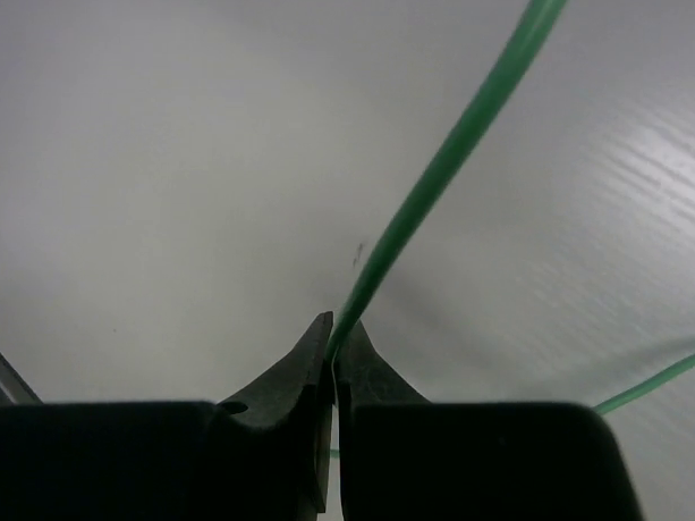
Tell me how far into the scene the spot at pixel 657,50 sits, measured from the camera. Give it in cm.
14.5 cm

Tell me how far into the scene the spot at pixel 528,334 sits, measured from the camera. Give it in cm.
16.3 cm

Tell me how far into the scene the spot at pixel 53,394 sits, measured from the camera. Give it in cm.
25.6 cm

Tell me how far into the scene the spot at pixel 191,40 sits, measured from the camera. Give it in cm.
21.2 cm

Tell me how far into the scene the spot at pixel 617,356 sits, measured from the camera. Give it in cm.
15.3 cm

